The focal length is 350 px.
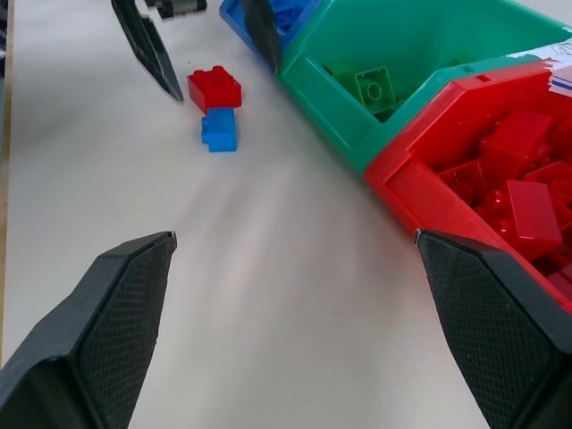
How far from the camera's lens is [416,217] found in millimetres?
184

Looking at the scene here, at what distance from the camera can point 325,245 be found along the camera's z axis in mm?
206

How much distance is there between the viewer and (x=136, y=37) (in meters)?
0.207

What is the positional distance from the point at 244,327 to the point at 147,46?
172mm

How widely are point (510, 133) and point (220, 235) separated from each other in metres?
0.172

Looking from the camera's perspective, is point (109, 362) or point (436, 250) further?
point (436, 250)

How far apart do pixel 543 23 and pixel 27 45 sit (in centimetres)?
42.9

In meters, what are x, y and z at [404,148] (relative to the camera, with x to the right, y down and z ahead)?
(0.065, -0.034, 0.186)

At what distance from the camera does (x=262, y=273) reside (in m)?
0.193

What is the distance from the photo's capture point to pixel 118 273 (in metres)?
0.070

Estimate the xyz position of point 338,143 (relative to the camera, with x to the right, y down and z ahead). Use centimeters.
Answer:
(3.6, -4.4, 22.1)

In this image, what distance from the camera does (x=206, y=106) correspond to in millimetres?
264

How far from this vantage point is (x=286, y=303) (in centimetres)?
18.2

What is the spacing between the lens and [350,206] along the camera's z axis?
226mm

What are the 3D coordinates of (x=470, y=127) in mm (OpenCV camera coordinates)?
(105, -48, 195)

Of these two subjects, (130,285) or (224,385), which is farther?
(224,385)

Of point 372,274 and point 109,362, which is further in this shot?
point 372,274

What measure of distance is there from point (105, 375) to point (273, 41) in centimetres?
24.2

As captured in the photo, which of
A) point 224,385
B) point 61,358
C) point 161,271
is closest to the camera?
point 61,358

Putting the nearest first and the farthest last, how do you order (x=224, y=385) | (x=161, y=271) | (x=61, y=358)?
(x=61, y=358) < (x=161, y=271) < (x=224, y=385)

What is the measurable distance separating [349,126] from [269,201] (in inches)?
2.69

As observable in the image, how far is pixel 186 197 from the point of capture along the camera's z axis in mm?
227

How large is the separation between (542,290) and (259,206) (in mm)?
172
